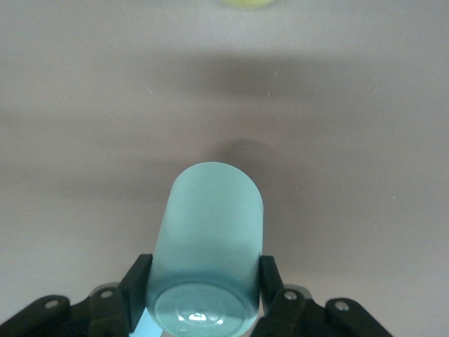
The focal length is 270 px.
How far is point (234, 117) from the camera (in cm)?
25.8
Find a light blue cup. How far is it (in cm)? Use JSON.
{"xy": [203, 288], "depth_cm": 11.9}
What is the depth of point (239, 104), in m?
0.25
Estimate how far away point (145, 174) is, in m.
0.29
